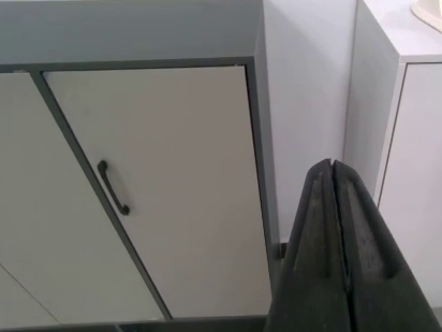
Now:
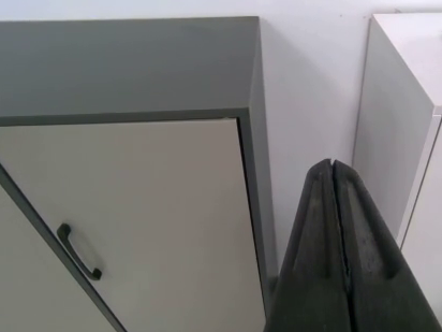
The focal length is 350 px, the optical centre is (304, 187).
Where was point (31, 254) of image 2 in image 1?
[74, 188]
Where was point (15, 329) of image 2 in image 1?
[53, 266]
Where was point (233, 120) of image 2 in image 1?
[241, 67]
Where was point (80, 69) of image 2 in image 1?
[117, 34]
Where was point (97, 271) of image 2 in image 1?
[126, 207]
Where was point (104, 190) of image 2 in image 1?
[137, 129]
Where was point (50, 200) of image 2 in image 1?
[94, 137]
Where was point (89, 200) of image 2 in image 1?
[124, 138]
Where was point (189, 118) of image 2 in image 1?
[207, 67]
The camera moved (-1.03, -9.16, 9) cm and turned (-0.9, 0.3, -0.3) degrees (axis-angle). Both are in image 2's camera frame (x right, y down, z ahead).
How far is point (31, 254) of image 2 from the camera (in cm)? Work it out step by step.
Same point in image 1: (74, 188)
Lens distortion: small
Without the rotation = (74, 188) rotated by (0.9, -0.3, 0.3) degrees = (71, 181)
Parallax in y = 181 − 254 = -73 px
Pixels from centre = 181 − 187 = -6 px
Depth = (focal length × move down − pixels from centre × move ahead) ÷ parallax = (350 × (-9.16) − (-6) × 9) ÷ (-73) = (-3206 − (-54)) ÷ (-73) = -3152 ÷ (-73) = 43.2 cm
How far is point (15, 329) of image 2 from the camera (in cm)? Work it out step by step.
Same point in image 1: (53, 266)
Lens distortion: small
Without the rotation = (53, 266) rotated by (0.9, -0.3, 0.3) degrees = (51, 259)
Parallax in y = 259 − 329 = -70 px
Pixels from centre = 259 − 187 = 72 px
Depth = (focal length × move down − pixels from centre × move ahead) ÷ parallax = (350 × (-9.16) − 72 × 9) ÷ (-70) = (-3206 − 648) ÷ (-70) = -3854 ÷ (-70) = 55.1 cm
